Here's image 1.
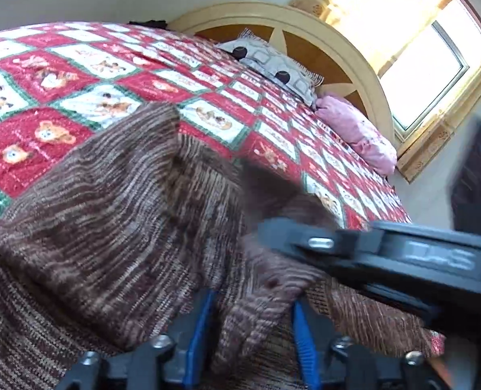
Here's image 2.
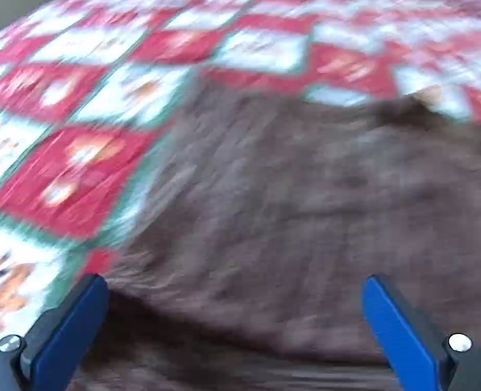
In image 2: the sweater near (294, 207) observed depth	15.8 cm
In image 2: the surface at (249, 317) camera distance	12.5 cm
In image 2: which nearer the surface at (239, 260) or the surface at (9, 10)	the surface at (239, 260)
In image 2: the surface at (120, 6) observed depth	43.7 cm
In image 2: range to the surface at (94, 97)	24.3 cm
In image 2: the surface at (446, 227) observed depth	15.1 cm
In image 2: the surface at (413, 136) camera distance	19.7 cm
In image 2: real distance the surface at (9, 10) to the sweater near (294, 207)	155.8 cm
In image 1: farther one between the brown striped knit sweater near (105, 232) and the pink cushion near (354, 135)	the pink cushion
